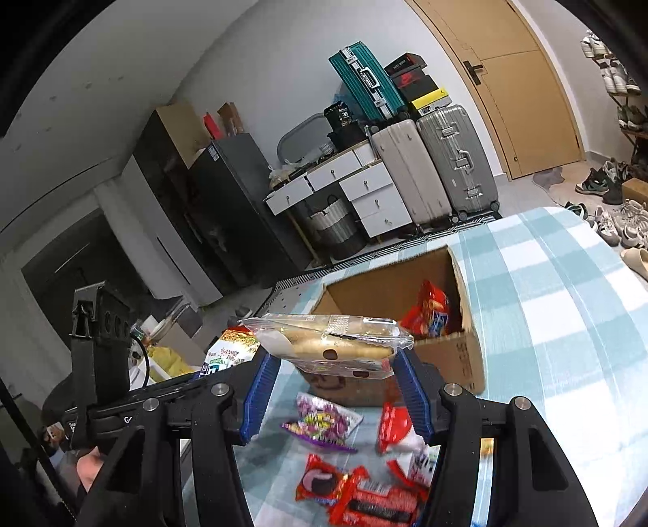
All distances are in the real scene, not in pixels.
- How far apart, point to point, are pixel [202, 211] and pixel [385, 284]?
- About 257.0 centimeters, straight-line.
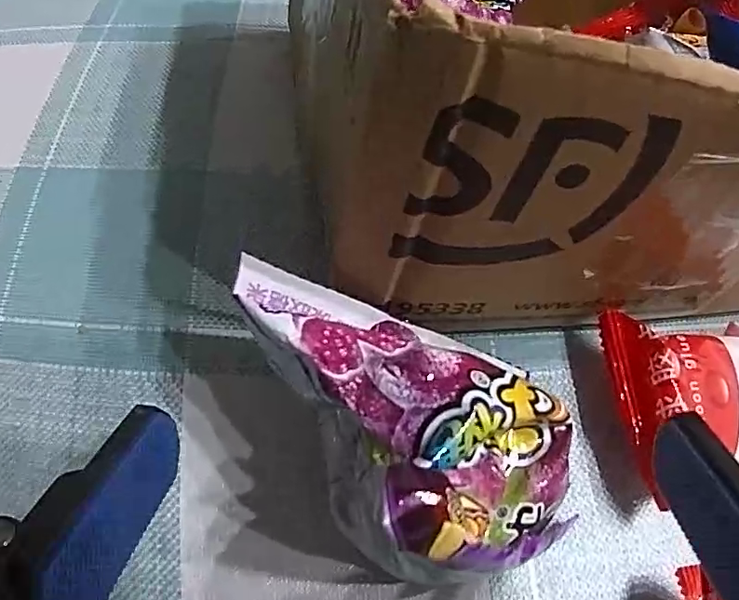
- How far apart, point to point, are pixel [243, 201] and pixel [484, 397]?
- About 13.4 centimeters, straight-line.
